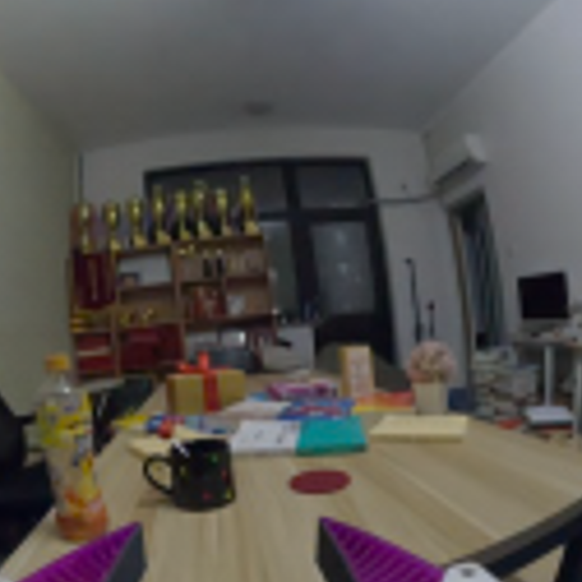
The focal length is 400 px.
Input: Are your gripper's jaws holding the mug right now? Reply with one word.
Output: No
Input: Judging by depth only, is the black mug located at (196, 473) nearer to the viewer than the long wooden tabletop located at (404, 515)? Write 1 for yes and 0 for no.
Output: 0
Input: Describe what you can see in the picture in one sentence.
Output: Two purple gripper jaws face a wooden table holding a drink bottle, a black mug, a red disc, a gift box with a red ribbon, books and papers, with a shelf topped by golden trophies, dark-framed windows and a computer monitor in the room behind.
Input: Tell me the distance between the shelf located at (187, 284) and pixel (30, 247). I need it in m. Leave out the unit.
Output: 1.43
Input: Is pixel (344, 496) nearer to the camera than the shelf located at (187, 284), or the other way round?
Output: pixel (344, 496)
